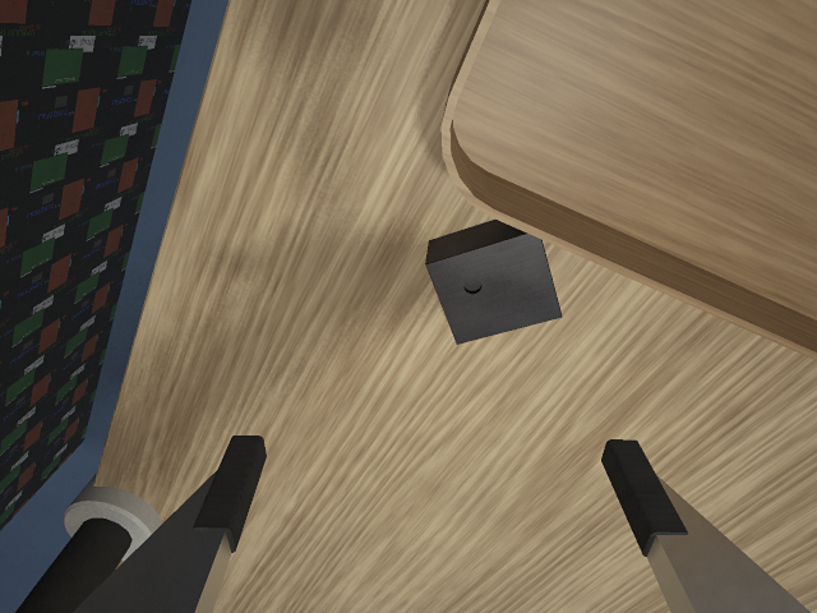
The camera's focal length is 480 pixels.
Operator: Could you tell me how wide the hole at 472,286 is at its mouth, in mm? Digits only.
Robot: 11
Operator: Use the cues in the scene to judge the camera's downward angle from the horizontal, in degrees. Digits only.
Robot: 60
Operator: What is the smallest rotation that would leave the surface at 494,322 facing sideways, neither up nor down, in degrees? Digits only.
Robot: 90
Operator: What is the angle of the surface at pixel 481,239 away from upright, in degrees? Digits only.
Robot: 1
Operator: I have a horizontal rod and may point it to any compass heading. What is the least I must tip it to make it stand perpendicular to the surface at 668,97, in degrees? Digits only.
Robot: 90
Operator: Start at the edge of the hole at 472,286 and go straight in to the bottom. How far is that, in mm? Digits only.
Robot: 4
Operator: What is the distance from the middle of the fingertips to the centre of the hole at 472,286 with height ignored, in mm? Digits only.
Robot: 23
